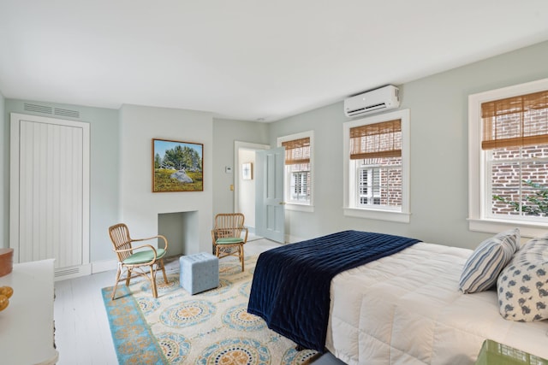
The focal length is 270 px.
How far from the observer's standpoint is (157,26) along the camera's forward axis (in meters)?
2.14

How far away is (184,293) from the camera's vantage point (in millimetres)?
3215

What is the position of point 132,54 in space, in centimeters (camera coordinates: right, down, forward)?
(-136, -124, 258)

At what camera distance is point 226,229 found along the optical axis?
4516 mm

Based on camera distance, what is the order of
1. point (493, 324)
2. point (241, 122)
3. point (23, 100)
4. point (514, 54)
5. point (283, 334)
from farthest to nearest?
point (241, 122)
point (23, 100)
point (514, 54)
point (283, 334)
point (493, 324)

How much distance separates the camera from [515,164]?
2.82m

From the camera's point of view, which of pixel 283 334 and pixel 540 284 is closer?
pixel 540 284

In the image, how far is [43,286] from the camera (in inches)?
56.2

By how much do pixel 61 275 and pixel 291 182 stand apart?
406cm

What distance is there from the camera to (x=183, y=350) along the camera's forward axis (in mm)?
2148

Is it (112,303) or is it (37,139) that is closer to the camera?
(112,303)

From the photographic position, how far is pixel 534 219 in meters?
2.69

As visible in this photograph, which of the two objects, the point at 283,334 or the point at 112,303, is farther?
the point at 112,303

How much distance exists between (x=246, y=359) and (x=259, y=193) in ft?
13.3

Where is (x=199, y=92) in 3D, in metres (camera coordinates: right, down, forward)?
(-1.03, -1.25, 3.72)

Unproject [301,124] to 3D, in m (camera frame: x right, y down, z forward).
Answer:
(0.53, -1.12, 5.14)

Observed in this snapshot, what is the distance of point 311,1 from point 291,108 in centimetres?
284

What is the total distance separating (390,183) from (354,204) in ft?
2.26

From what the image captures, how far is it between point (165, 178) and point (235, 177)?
5.15 ft

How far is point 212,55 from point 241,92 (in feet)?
3.71

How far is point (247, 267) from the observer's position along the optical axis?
163 inches

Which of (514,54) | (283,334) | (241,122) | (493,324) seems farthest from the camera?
(241,122)

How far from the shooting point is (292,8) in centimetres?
195
